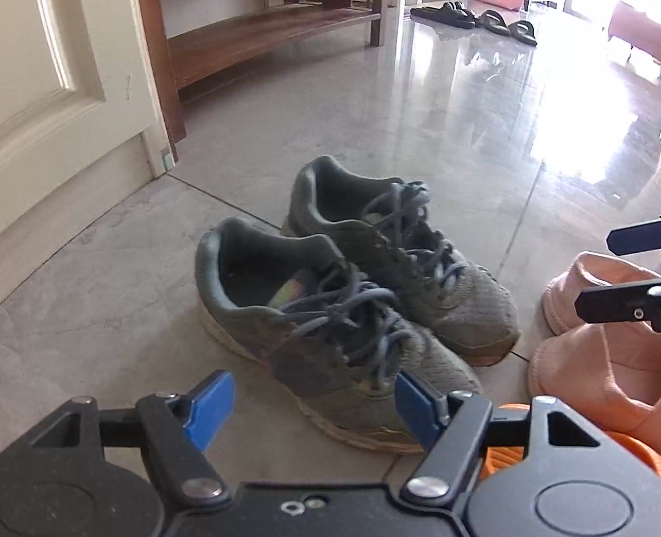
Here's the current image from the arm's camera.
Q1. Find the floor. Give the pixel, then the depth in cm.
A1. (66, 306), 31cm

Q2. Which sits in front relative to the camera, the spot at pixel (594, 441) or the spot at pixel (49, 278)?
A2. The spot at pixel (594, 441)

